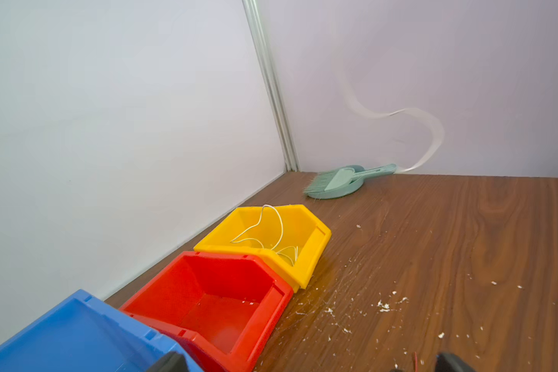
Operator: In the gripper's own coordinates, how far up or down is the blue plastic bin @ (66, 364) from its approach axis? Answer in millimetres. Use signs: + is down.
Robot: 192
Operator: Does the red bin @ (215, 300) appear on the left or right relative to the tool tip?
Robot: left
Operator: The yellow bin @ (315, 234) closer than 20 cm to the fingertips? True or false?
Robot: False
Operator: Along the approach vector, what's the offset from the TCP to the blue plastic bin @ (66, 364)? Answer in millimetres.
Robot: 128
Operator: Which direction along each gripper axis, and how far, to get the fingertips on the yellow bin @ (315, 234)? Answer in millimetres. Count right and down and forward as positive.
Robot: 14, 128, 287
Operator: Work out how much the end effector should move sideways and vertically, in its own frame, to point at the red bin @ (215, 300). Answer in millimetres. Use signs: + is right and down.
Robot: -144, 213
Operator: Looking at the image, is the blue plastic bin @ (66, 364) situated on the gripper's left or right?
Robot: left
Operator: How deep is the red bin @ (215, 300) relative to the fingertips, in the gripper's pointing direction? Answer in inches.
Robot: 9.5
